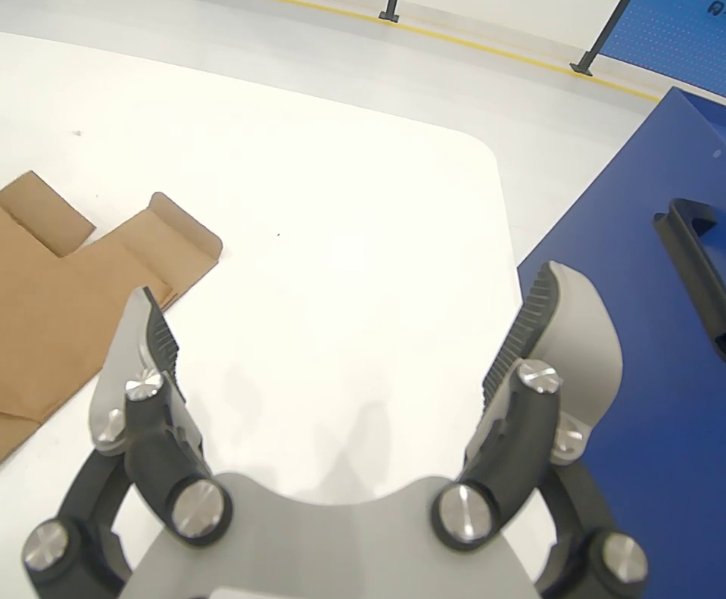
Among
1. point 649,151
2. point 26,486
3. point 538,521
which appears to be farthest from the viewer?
point 649,151

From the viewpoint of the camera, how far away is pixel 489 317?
0.331 meters

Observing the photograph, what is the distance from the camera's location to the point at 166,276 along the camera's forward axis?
0.905ft

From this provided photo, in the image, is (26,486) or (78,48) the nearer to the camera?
(26,486)

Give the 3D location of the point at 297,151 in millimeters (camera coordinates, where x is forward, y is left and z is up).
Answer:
(397, 68, 171)

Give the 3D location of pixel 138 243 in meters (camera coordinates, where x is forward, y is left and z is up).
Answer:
(0.283, 0.185, 0.047)

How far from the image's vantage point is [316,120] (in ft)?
1.436

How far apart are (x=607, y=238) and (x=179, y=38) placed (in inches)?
98.01

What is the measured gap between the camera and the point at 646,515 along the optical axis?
258mm

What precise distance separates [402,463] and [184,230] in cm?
24.8

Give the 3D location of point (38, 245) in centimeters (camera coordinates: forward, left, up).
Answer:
(25.0, 25.1, 4.0)

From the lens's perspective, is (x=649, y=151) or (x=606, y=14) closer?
(x=649, y=151)

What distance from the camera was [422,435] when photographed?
0.263m

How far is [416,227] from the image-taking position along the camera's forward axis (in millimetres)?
373

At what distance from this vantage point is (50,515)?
0.185 m

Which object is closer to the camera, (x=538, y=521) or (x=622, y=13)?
(x=538, y=521)

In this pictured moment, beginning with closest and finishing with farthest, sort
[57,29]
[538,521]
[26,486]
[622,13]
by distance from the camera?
[26,486] → [538,521] → [57,29] → [622,13]

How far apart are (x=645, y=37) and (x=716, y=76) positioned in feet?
2.060

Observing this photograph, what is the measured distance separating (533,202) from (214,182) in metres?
1.660

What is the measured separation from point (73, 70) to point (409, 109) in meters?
1.813

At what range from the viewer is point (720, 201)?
0.896 ft

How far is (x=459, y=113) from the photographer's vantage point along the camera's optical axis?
1980mm

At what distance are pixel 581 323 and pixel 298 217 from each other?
0.952 feet
